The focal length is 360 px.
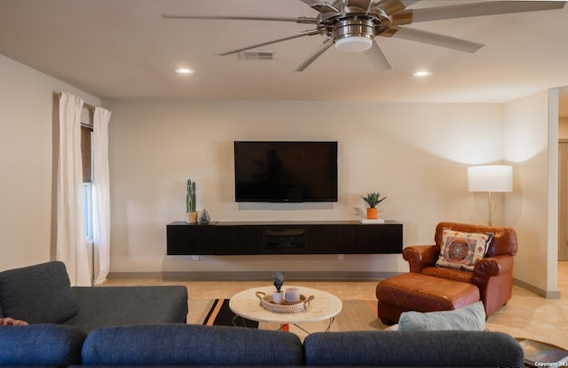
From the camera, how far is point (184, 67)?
133 inches

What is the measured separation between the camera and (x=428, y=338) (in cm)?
126

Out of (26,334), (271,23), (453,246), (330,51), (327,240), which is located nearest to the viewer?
(26,334)

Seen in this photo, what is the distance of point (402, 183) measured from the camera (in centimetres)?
498

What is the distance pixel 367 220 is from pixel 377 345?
3492 mm

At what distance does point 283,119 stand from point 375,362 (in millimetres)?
3981

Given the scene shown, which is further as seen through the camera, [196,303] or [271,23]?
[196,303]

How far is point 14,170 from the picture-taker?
3.15 metres

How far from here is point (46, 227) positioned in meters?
3.58

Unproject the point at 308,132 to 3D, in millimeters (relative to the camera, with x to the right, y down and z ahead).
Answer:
(337, -699, 4933)

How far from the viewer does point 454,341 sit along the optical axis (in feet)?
4.09

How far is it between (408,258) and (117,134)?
3.94m

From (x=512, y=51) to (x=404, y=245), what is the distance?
2795mm

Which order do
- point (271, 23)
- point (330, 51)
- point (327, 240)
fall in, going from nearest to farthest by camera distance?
point (271, 23) → point (330, 51) → point (327, 240)

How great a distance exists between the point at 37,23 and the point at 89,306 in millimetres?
1949

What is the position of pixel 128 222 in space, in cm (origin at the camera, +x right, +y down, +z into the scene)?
(-208, 52, 487)

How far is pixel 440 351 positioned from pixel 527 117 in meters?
4.30

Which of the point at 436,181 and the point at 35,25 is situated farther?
the point at 436,181

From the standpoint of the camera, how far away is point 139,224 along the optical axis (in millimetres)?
4872

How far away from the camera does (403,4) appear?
163 centimetres

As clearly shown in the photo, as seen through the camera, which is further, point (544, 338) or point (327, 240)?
point (327, 240)

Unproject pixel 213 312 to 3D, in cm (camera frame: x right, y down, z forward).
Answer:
(-71, 130, 367)

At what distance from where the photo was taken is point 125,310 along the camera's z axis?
2442mm
